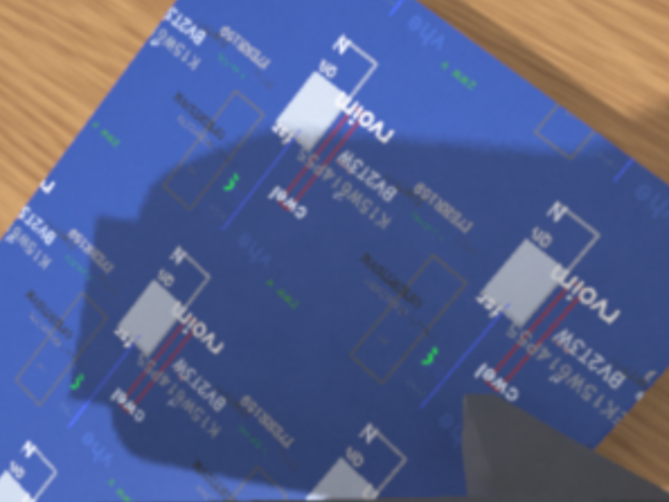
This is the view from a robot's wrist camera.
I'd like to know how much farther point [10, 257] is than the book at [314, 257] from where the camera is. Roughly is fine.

1 in.

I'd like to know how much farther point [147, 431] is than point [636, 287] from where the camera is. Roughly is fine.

1 in.

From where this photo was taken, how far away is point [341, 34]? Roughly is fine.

6 in.

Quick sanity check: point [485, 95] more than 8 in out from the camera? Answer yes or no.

No.

